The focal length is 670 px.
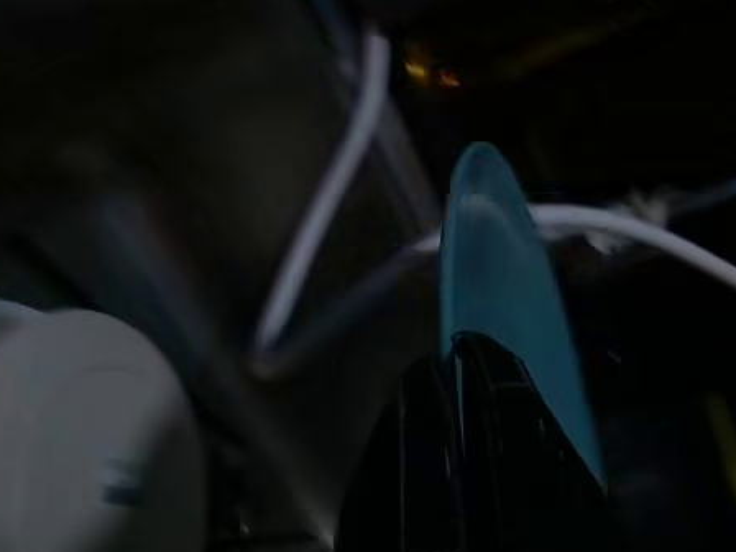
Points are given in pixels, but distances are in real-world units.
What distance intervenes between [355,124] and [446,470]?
0.31 m

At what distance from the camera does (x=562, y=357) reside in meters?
0.24

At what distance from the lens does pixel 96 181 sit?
1.166 ft

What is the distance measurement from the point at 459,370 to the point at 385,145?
33.6 centimetres

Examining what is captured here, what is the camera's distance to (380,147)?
40.6cm

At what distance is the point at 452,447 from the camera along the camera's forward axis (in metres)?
0.08

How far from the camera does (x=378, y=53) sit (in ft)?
1.21

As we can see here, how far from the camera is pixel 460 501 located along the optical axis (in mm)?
72

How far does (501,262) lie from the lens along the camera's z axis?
0.21m

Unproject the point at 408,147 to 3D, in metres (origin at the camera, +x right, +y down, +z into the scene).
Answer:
(0.026, -0.083, 0.423)

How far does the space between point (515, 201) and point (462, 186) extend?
5.6cm

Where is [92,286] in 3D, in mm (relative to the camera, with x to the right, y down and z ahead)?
(-148, 6, 363)

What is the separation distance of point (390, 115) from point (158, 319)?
18.5 centimetres

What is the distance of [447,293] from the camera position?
0.12m

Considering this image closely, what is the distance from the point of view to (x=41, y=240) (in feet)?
1.12

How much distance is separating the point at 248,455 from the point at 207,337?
8.4 cm

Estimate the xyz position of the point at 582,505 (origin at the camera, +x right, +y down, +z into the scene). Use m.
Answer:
(0.023, 0.025, 0.071)

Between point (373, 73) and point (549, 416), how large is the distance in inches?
12.25
